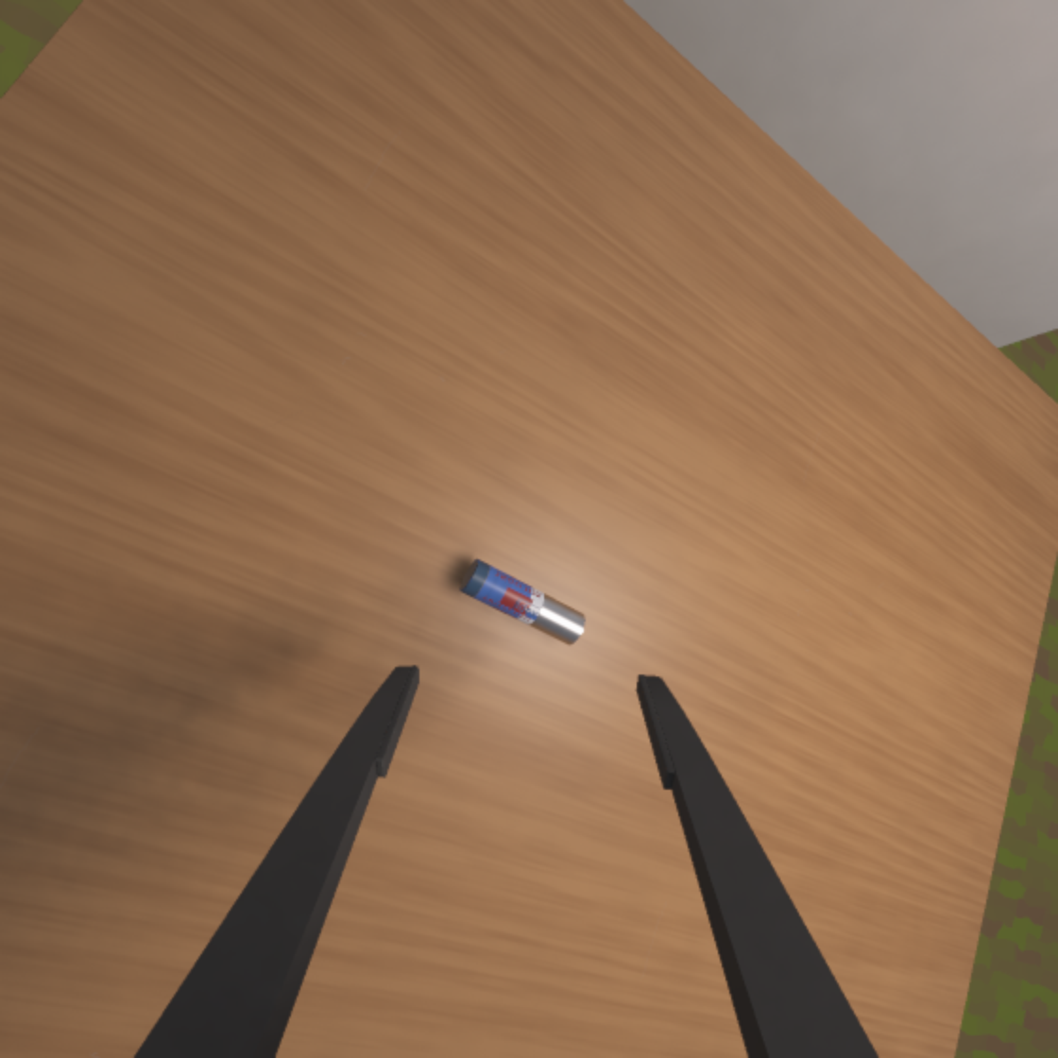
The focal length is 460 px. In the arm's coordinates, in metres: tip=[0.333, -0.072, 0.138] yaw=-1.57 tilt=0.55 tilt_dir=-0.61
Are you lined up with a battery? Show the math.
Battery: pixel (522, 601)
Where the gripper would land: (476, 637)
Error right in the image ≈ 0.019 m
Error up in the image ≈ 0.020 m
Image right, in the arm's axes = (cos(yaw), sin(yaw)) = (cos(-1.57), sin(-1.57)) = (0.001, -1.000)
Image up, in the arm's axes = (-sin(yaw), cos(yaw)) = (1.000, 0.001)
Move = error right * image right + error up * image up = 0.019 * (0.001, -1.000) + 0.020 * (1.000, 0.001) = (0.020, -0.019) m
Target = tip + move = (0.333, -0.072) + (0.020, -0.019) = (0.353, -0.091) m
Distance to move = sqrt(0.020^2 + (-0.019)^2) = 0.028 m
Lined up (within 0.02 m)? 0.028 >= 0.02, so no
